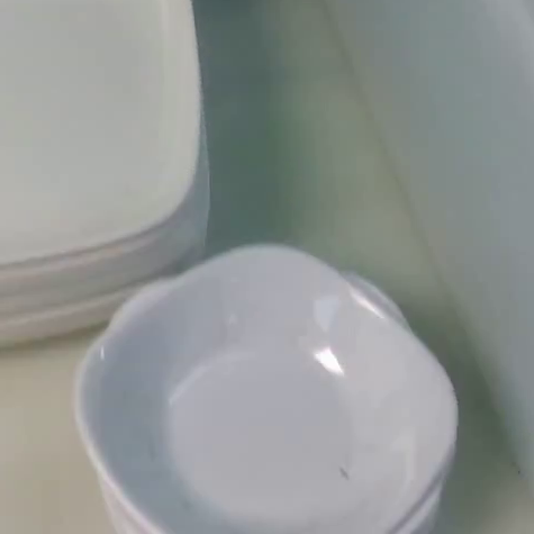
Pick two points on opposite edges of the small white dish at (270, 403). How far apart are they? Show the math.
Real span ≈ 13.4 cm
Opposite edges: (77, 390), (452, 390)
Span in the image = 452 - 77 = 375 px
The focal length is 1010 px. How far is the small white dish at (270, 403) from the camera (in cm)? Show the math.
Distance = focal length * real span / span in the image = 1010 * 13.4 / 375 = 36.1 cm
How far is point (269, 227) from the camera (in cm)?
47.6
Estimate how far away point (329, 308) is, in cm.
40.0
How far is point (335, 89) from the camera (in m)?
0.545
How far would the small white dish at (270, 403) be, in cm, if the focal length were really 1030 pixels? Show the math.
Distance = focal length * real span / span in the image = 1030 * 13.4 / 375 = 36.8 cm
